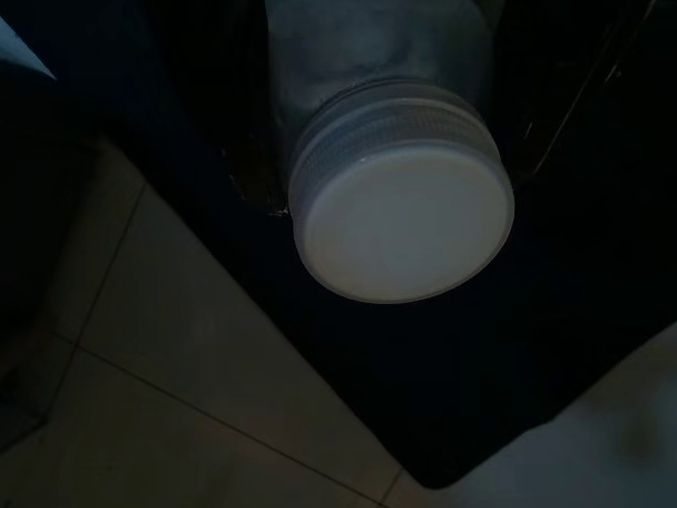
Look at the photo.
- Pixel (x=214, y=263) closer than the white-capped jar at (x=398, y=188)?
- no
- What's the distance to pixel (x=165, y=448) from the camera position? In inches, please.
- 30.0 inches or so.
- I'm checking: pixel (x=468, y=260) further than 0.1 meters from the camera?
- no
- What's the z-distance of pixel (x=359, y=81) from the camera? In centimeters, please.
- Roughly 6.5 centimeters.
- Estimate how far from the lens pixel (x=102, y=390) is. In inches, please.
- Maybe 30.1 inches.
